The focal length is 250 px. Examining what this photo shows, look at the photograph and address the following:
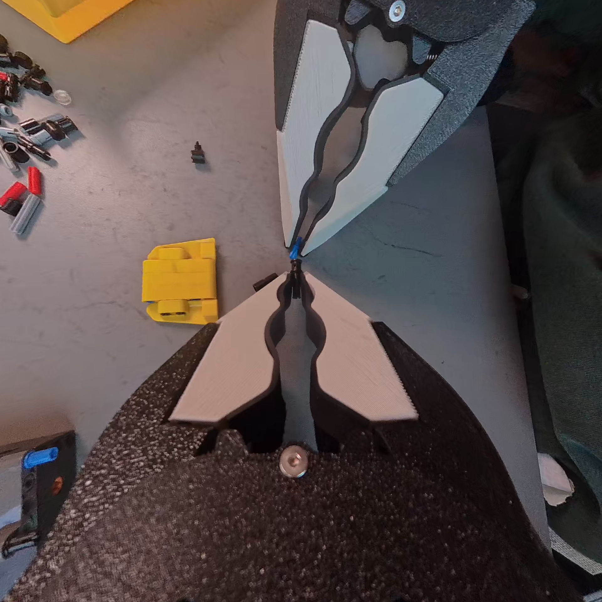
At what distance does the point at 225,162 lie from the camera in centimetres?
17.5

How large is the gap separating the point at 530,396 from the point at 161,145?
0.317 metres

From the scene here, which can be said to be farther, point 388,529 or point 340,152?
point 340,152

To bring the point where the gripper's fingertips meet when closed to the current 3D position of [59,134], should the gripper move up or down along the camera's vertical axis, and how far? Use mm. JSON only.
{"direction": "up", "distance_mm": 84}

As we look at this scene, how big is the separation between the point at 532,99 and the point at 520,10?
42.0 cm

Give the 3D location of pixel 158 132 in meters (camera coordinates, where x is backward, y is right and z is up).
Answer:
(-0.169, -0.095, 0.113)

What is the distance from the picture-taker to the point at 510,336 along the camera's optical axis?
7.61 inches

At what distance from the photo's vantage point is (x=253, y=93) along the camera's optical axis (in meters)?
0.191

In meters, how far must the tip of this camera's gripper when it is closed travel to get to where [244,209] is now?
0.063

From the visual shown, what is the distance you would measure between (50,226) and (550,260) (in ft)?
1.007

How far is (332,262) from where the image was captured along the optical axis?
176mm

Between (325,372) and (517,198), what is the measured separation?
0.257 meters

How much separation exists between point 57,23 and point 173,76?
6.5cm

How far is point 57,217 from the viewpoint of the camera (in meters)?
0.145

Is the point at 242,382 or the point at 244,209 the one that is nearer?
the point at 242,382

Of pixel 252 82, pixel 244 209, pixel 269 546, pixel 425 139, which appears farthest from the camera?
pixel 252 82

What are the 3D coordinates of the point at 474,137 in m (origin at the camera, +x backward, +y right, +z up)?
(-0.231, 0.159, 0.150)

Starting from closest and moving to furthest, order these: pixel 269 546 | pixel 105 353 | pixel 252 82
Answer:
pixel 269 546 < pixel 105 353 < pixel 252 82

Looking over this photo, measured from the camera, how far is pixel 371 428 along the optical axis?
6.3cm

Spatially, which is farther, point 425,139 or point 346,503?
point 425,139

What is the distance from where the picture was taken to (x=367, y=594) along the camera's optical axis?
0.037 metres

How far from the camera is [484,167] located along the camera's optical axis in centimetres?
22.5

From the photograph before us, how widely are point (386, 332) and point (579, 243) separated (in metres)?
0.162

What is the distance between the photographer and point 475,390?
178 mm

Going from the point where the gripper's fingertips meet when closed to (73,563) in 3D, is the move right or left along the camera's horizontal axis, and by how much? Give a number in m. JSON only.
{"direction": "left", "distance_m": 0.036}

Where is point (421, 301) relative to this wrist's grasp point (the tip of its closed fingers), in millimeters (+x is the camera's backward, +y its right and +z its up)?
(-31, 88, -15)

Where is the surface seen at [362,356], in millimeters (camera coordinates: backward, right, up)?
(-82, 20, -18)
